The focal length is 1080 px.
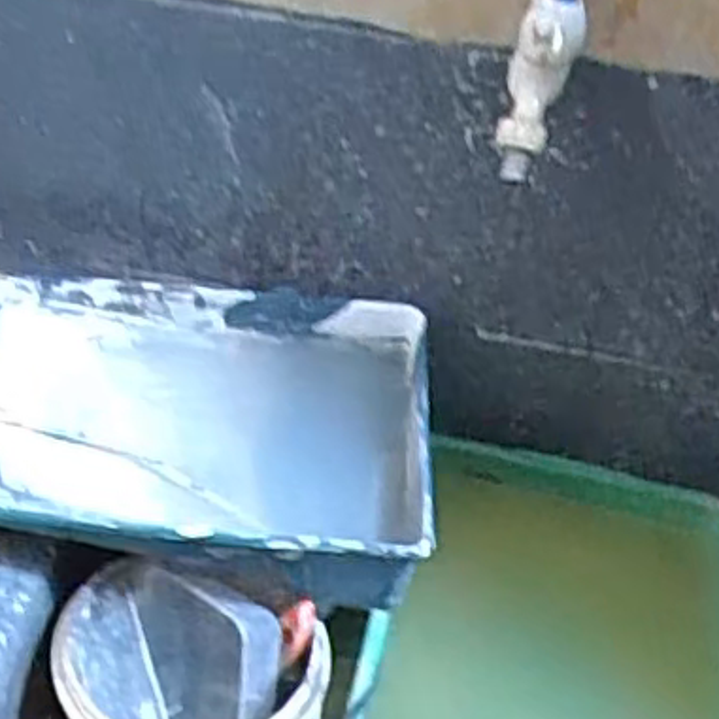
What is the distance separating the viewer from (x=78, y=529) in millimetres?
703

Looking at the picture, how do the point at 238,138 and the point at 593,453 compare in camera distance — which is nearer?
the point at 238,138

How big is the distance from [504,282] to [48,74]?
42.9 centimetres

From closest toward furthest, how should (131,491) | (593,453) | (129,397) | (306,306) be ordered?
(131,491)
(129,397)
(306,306)
(593,453)

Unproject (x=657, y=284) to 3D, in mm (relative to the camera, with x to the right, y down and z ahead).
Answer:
(257, -65, 958)

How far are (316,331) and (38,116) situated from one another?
30.3cm

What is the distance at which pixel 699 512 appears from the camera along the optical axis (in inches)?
39.61

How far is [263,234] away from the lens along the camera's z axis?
0.968 meters

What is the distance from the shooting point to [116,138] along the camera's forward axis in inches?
36.74

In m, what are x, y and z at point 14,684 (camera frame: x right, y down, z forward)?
(-0.237, 0.223, 0.715)

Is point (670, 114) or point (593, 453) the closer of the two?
point (670, 114)

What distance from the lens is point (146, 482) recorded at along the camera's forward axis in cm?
77.4

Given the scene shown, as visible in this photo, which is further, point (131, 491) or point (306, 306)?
point (306, 306)

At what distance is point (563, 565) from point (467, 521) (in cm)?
9.4

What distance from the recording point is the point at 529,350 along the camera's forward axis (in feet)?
3.269

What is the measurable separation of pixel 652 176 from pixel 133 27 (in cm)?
43.4

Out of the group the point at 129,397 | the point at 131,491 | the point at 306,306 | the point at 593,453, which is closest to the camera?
the point at 131,491

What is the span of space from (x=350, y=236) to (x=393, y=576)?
34.3 centimetres

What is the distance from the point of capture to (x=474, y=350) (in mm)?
997

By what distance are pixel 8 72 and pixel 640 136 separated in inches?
20.59

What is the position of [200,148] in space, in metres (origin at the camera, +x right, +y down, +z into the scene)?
(-0.137, -0.183, 0.935)

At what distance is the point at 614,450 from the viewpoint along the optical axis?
104.7cm

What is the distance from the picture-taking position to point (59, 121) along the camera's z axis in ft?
3.048
